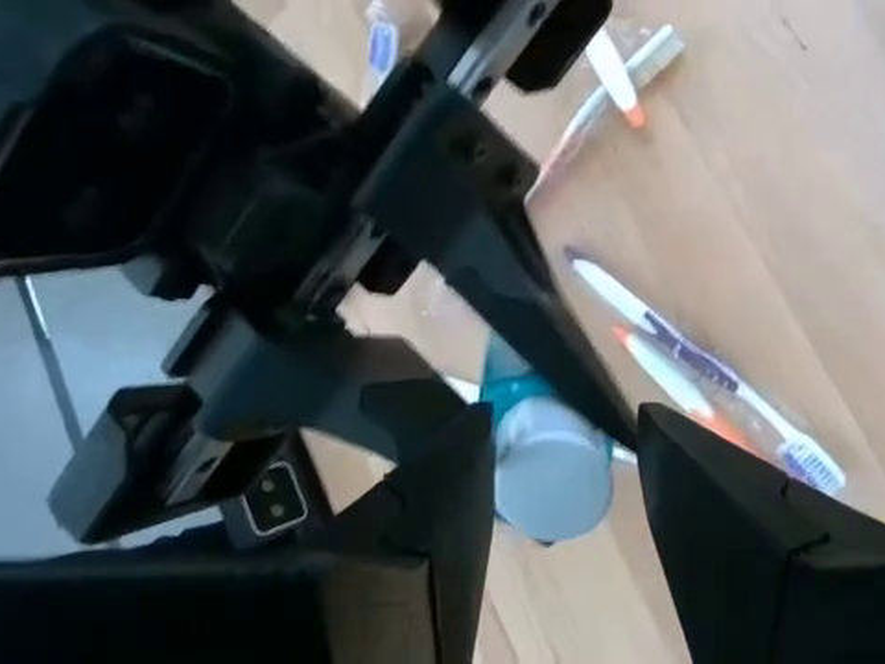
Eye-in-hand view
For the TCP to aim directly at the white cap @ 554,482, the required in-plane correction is 4 mm to the left and 11 mm down.
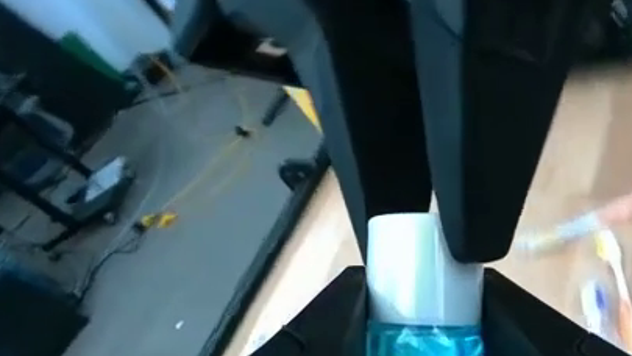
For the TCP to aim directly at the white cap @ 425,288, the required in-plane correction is 0 mm to the right and 9 mm up.
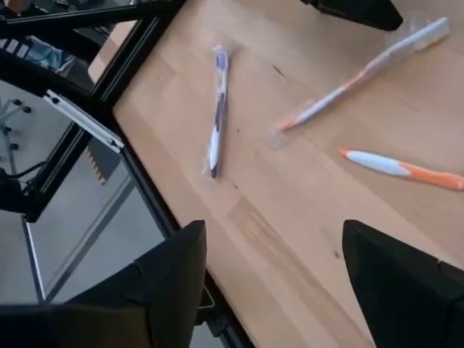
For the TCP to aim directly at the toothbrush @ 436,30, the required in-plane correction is 165 mm to the right and 79 mm up.
